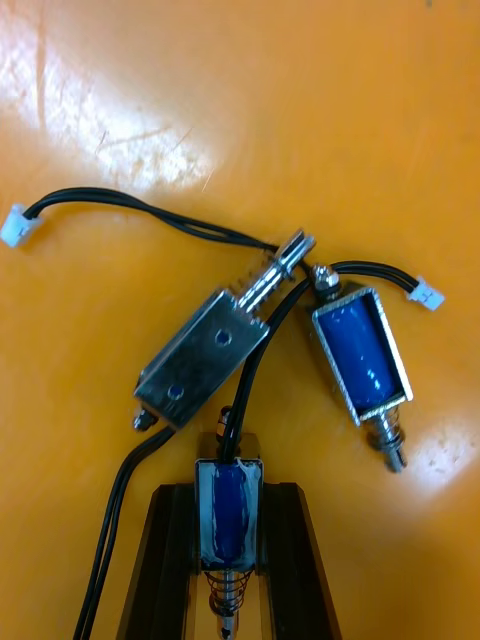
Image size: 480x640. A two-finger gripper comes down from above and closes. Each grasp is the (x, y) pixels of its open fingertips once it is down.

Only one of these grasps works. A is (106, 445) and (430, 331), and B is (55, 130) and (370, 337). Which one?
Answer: A

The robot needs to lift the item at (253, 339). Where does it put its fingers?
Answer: [[145, 288], [442, 403]]

